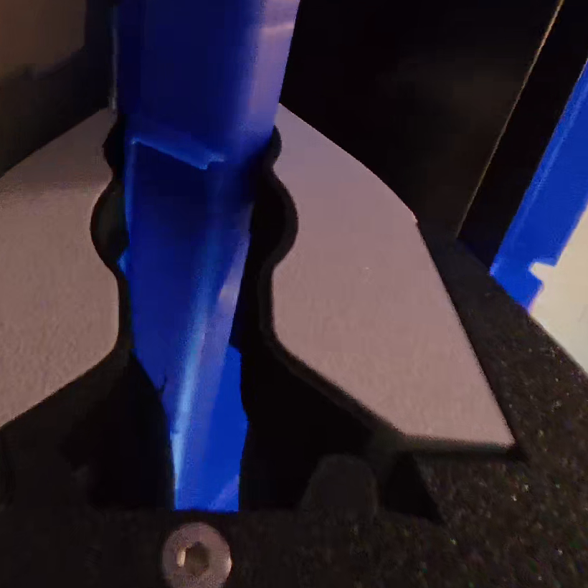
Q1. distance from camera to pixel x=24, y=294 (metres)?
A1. 0.076 m

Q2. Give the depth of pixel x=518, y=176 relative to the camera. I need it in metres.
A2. 0.266 m

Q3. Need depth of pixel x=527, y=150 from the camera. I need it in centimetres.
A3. 25.7 cm

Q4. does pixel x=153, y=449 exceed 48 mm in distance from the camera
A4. Yes

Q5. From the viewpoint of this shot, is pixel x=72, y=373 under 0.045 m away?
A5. No

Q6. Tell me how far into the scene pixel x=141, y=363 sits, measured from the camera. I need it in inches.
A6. 5.2 in

